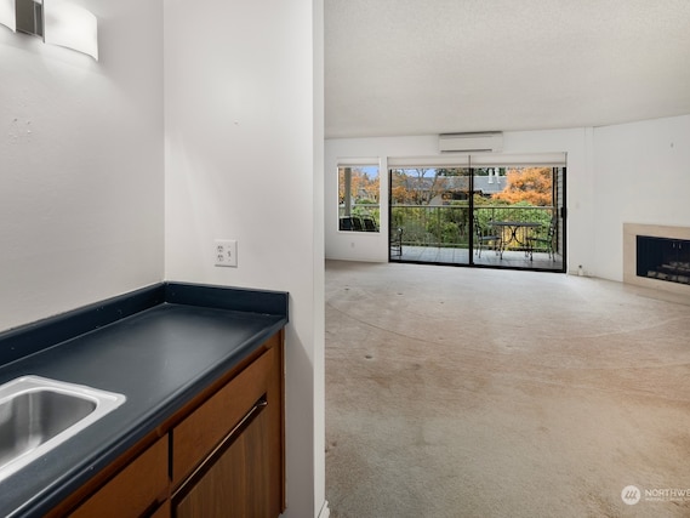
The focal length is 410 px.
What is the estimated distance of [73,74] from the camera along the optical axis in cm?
132

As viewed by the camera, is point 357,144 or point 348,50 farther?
point 357,144

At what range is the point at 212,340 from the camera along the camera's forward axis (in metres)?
1.33

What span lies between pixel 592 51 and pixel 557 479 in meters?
3.34

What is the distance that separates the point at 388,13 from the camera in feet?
9.33

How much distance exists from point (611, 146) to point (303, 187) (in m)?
7.10

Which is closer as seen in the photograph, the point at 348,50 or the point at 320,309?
the point at 320,309

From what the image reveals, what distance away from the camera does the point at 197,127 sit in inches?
66.4

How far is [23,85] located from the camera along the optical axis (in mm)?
1165

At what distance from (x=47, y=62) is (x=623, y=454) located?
3.07 m

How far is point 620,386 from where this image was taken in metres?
3.04

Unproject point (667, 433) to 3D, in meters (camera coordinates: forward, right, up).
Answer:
(2.45, 1.85, -1.01)

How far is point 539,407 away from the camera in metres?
2.74

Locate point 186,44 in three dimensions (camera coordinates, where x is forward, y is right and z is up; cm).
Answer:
(168, -66, 89)

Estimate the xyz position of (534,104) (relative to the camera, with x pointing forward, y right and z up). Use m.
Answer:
(5.43, 2.44, 1.99)

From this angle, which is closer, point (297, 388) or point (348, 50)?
point (297, 388)

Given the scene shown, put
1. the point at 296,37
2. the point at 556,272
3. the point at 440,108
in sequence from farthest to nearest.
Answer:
1. the point at 556,272
2. the point at 440,108
3. the point at 296,37

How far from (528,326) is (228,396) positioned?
393 cm

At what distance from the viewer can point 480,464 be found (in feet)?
7.04

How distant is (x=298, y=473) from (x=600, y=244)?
7166 mm

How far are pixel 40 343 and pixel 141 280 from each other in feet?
1.53

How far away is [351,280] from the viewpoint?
6.72 metres

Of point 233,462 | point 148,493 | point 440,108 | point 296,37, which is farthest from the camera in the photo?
point 440,108
